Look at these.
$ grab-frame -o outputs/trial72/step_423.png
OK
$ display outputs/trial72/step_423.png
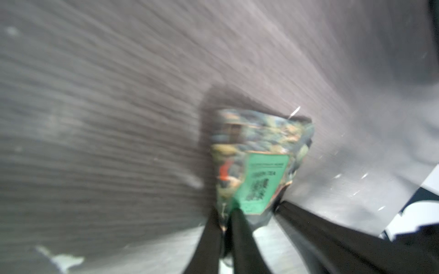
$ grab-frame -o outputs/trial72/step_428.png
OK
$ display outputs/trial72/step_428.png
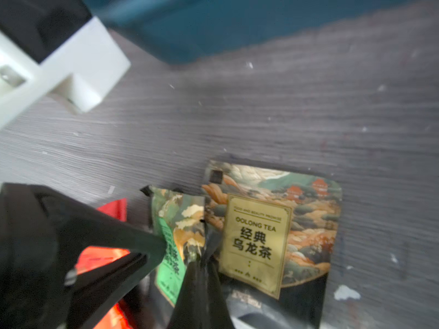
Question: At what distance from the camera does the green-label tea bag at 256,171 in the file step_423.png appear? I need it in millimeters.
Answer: 77 millimetres

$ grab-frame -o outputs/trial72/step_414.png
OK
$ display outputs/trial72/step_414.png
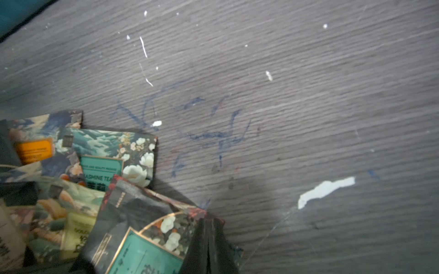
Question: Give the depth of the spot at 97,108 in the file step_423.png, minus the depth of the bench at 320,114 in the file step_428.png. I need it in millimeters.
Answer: -57 millimetres

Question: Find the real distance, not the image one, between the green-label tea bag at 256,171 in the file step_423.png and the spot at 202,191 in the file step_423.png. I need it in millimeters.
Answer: 30 millimetres

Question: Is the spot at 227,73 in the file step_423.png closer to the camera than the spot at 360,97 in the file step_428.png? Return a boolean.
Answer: true

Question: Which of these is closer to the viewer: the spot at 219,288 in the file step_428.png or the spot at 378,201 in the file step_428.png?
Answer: the spot at 219,288 in the file step_428.png

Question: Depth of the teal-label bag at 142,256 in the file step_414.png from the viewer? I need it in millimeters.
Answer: 81 millimetres

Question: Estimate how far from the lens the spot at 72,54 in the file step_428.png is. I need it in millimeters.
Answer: 63 millimetres

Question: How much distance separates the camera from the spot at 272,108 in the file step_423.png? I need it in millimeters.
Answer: 79 millimetres

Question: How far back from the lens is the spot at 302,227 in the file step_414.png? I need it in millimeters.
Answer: 88 millimetres

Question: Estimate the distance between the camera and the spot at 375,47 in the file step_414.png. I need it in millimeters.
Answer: 86 millimetres

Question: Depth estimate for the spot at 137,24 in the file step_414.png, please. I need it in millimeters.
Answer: 115 millimetres

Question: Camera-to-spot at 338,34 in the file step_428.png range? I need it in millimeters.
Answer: 101 millimetres

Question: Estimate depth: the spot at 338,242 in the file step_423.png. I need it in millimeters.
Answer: 88 millimetres

